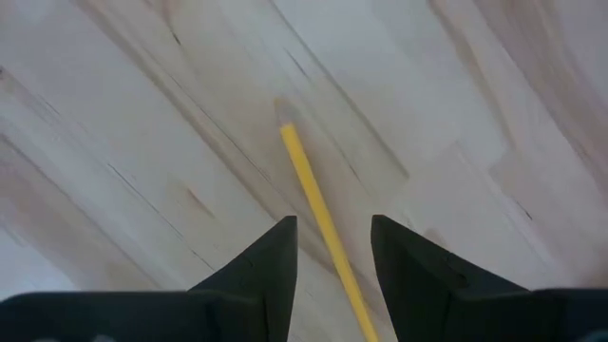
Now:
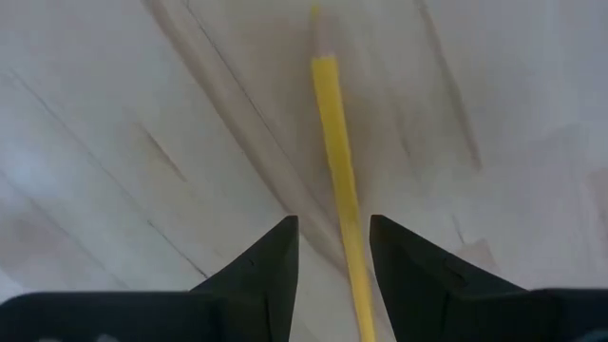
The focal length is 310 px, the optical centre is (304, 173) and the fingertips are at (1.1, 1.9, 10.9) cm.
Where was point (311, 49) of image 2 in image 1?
[277, 121]
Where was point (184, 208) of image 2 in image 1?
[215, 238]
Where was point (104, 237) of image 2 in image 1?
[161, 264]
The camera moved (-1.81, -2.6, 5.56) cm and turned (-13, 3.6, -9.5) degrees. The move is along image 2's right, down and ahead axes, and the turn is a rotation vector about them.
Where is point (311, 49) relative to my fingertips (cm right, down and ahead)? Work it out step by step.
Same point in image 1: (277, 121)
Lens distortion: small
With the camera's turn undone = (277, 121) rotated by (13, -3.6, 9.5) degrees = (270, 38)
Disparity in x = 270 − 311 = -41 px
Pixels from centre = 270 − 304 = -34 px
Depth = (focal length × move right − pixels from centre × move ahead) / disparity = (310 × (-1.81) − (-34) × 5.56) / (-41) = (-561.1 − (-189.04)) / (-41) = -372.06 / (-41) = 9.1 cm
Right of the camera = (x − centre x) × depth / focal length = (311 − 304) × 9.1 / 310 = 0.2 cm
Down from the camera = (y − centre y) × depth / focal length = (49 − 173) × 9.1 / 310 = -3.6 cm
From the fingertips = (right, down, depth) − fingertips = (0.2, -3.6, 9.1) − (1.1, 1.9, 10.9) = (-0.9, -5.5, -1.8) cm
Between the fingers? no
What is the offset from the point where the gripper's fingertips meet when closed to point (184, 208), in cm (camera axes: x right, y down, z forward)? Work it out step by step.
Same point in image 1: (215, 238)
Lens distortion: small
With the camera's turn undone = (215, 238) rotated by (13, -3.6, 9.5) degrees = (191, 150)
Disparity in y = 150 − 208 = -58 px
Pixels from centre = 150 − 173 = -23 px
Depth = (focal length × move down − pixels from centre × move ahead) / disparity = (310 × (-2.6) − (-23) × 5.56) / (-58) = (-806 − (-127.88)) / (-58) = -678.12 / (-58) = 11.7 cm
Right of the camera = (x − centre x) × depth / focal length = (184 − 304) × 11.7 / 310 = -4.5 cm
Down from the camera = (y − centre y) × depth / focal length = (208 − 173) × 11.7 / 310 = 1.3 cm
From the fingertips = (right, down, depth) − fingertips = (-4.5, 1.3, 11.7) − (1.1, 1.9, 10.9) = (-5.6, -0.6, 0.8) cm
Between the fingers? no
